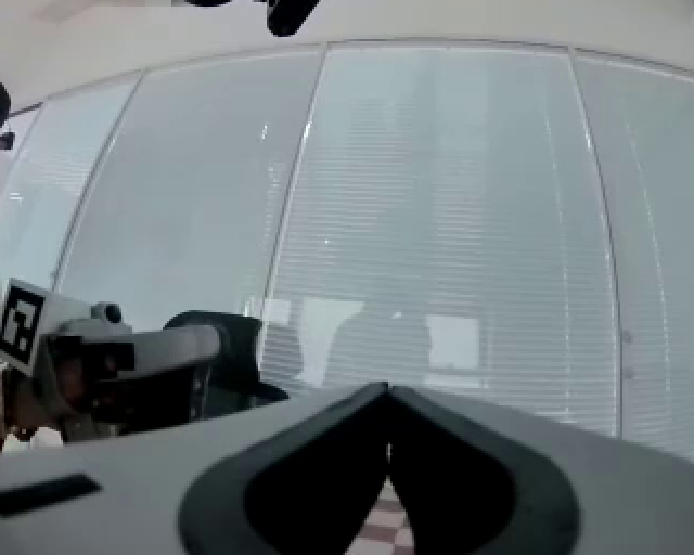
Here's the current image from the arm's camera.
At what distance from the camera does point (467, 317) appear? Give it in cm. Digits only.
91.1
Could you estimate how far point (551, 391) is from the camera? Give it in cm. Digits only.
80.7
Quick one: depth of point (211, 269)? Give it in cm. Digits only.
112.2
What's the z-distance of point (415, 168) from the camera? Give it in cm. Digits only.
104.7
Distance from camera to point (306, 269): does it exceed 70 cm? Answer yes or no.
Yes
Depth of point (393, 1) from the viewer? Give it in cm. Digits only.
124.3
